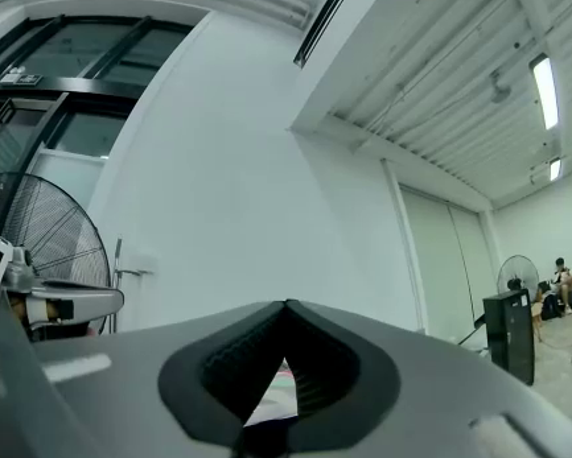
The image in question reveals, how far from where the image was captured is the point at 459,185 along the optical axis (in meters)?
2.686

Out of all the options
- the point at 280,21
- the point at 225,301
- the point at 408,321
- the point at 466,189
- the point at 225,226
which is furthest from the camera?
the point at 466,189

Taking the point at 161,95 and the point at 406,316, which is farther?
the point at 406,316

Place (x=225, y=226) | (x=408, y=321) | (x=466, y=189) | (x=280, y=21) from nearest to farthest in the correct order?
(x=225, y=226)
(x=408, y=321)
(x=280, y=21)
(x=466, y=189)

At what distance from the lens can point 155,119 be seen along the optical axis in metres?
1.043

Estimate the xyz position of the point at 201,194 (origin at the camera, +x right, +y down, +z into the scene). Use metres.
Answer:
(-0.472, -0.185, 1.054)

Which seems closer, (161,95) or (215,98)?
(161,95)

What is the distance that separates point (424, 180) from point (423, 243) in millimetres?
873

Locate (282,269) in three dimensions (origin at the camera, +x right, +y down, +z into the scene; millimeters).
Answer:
(-22, 232, 1127)

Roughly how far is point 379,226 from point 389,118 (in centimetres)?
107.7

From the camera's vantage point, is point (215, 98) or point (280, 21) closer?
point (215, 98)

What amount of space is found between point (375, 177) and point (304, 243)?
110.9cm

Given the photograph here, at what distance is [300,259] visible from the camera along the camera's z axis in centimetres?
119.4

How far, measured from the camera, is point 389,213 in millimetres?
1708

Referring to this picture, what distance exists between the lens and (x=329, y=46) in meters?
0.978

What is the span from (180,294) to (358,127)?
2.014 m

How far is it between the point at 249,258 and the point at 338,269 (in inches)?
23.47

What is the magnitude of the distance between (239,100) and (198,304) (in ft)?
4.785

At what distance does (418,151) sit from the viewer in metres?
2.077

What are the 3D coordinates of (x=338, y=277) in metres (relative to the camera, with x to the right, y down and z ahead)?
(0.339, 0.320, 1.265)

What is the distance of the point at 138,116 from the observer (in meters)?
0.996

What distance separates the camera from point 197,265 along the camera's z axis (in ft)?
3.103

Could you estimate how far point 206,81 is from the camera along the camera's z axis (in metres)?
1.301
